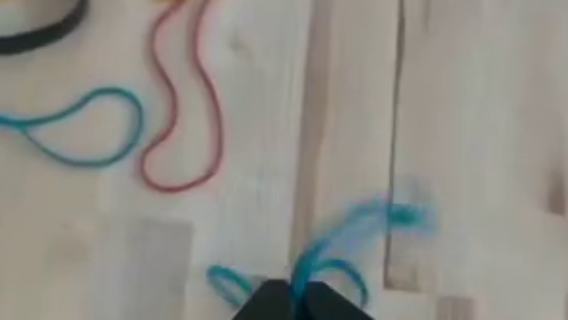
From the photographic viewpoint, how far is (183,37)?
0.298m

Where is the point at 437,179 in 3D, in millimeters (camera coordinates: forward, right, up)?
(300, 71, -10)

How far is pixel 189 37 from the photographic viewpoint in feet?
0.980

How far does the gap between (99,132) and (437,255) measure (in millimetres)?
162

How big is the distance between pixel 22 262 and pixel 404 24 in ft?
0.690

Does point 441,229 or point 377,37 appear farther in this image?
point 377,37

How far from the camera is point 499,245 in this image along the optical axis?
29.7 centimetres

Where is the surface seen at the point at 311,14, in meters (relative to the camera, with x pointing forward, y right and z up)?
(0.312, 0.012, 0.070)

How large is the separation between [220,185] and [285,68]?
0.212 feet

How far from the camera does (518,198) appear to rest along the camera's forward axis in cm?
30.4

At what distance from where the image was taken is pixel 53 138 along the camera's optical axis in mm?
276

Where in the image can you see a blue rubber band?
(359, 231)

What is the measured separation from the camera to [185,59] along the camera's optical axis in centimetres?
29.6

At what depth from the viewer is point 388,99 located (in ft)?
1.007

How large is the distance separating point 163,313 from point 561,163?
20.1 centimetres

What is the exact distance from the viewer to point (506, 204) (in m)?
0.303
